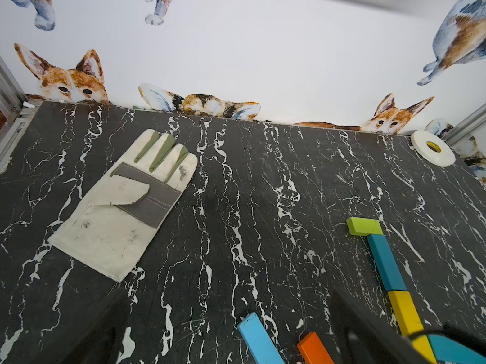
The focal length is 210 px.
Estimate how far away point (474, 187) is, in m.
0.55
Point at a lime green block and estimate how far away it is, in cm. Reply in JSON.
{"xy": [361, 226], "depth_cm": 39.8}
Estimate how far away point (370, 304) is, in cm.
33.8
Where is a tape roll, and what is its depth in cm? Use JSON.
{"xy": [429, 145], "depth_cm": 60.6}
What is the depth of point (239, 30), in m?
0.40
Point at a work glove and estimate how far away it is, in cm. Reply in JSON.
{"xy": [107, 233], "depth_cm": 31.6}
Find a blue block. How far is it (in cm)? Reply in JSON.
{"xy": [260, 344], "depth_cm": 26.8}
